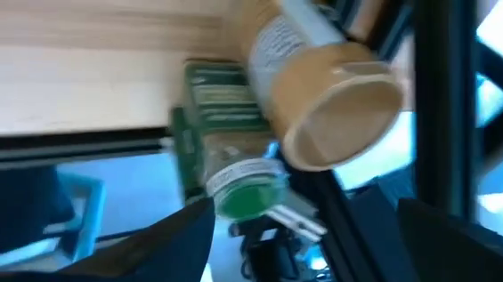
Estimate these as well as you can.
Seen from the wrist camera, the loose tan-lidded jar at (329, 98) sits off the gripper axis vertically, at 3.8 centimetres up.
To reach the green-lidded jar at (237, 169), the hand has to go left.
The side offset from the fingertips to the loose tan-lidded jar at (329, 98) works out to 0.7 centimetres right.
Counting only the direction the gripper points, the loose tan-lidded jar at (329, 98) is ahead of the jaw tips by 1.9 centimetres.
Projected onto the approach axis, the distance from the fingertips to the green-lidded jar at (237, 169) comes to 4.1 centimetres.
